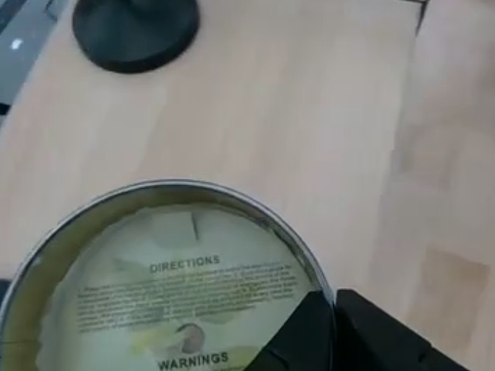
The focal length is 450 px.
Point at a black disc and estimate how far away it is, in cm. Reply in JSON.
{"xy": [136, 14], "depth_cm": 23.5}
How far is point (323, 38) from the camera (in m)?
0.24
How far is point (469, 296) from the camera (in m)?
0.34
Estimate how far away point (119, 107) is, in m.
0.23
